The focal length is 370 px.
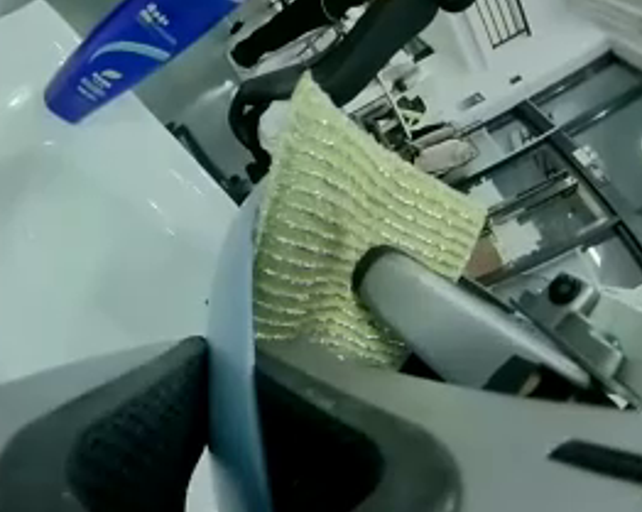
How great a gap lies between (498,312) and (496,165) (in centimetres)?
563.2

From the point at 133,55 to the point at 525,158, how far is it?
5.71 m

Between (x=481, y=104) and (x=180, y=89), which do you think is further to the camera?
(x=481, y=104)

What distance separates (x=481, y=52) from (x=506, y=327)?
668.2cm

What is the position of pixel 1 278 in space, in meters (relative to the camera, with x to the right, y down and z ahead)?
(-0.194, 0.025, 0.179)

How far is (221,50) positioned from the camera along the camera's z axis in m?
1.87

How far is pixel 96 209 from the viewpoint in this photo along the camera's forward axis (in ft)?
0.85

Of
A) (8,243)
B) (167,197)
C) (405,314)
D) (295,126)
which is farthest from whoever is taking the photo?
(167,197)

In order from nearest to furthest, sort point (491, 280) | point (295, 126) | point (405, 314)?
point (295, 126), point (405, 314), point (491, 280)

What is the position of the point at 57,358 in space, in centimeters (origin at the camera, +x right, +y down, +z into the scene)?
(-16.8, 7.9, 20.9)

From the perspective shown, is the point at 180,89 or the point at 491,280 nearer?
the point at 180,89

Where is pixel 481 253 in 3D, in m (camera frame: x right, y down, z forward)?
(1.934, 0.017, 4.614)

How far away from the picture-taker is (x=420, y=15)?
890 mm

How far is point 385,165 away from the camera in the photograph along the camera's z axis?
0.467ft

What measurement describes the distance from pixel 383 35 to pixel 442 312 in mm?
838

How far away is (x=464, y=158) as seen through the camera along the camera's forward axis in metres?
5.05

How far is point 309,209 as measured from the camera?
0.13 m

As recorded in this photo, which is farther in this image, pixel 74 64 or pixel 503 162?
pixel 503 162

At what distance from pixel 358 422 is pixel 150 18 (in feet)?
0.78

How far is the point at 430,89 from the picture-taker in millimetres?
5607

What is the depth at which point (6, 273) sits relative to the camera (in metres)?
0.18

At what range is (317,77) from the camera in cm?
78.6

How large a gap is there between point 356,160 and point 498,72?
21.539 ft
